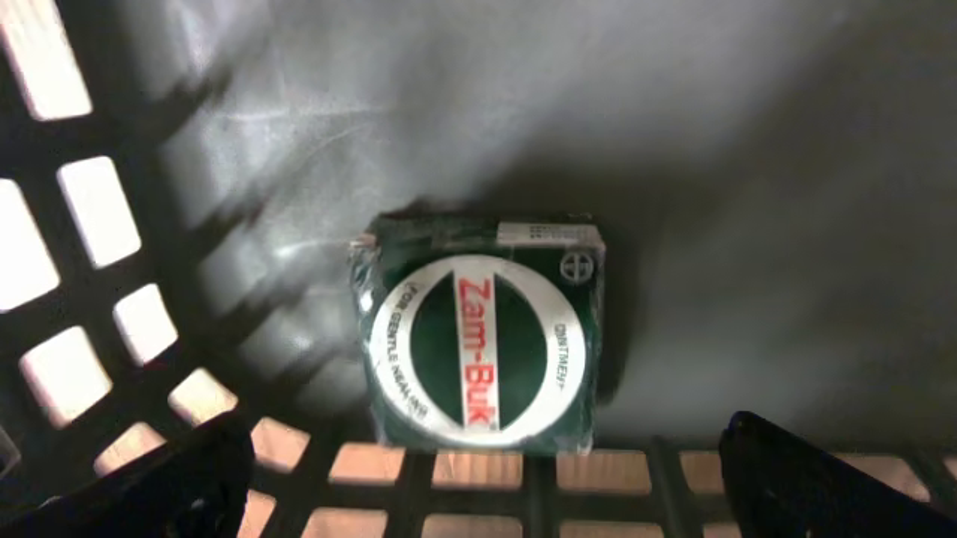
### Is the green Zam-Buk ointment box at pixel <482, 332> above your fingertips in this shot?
Yes

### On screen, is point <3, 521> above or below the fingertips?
Below

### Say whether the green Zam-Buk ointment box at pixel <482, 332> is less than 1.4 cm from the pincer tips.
No

